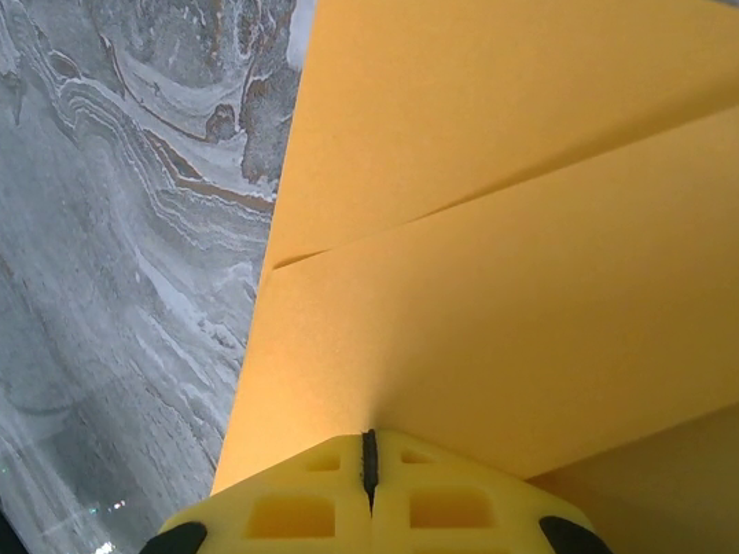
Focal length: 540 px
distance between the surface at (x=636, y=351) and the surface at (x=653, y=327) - 0.004 m
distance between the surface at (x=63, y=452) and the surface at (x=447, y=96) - 0.221 m
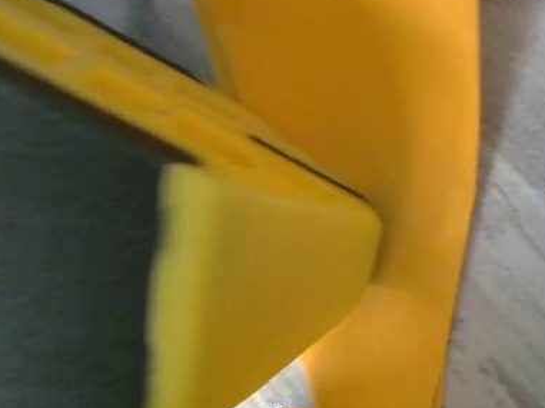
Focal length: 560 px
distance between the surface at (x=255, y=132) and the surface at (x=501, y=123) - 0.033 m
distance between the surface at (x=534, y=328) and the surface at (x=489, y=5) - 0.043 m
